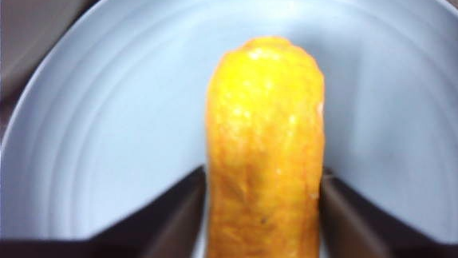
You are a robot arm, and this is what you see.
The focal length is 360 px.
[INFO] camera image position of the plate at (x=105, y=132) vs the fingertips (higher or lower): higher
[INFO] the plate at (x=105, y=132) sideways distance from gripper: left 6.8 centimetres
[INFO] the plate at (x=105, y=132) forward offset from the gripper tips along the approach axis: 2.7 centimetres
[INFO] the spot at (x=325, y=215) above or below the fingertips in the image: below
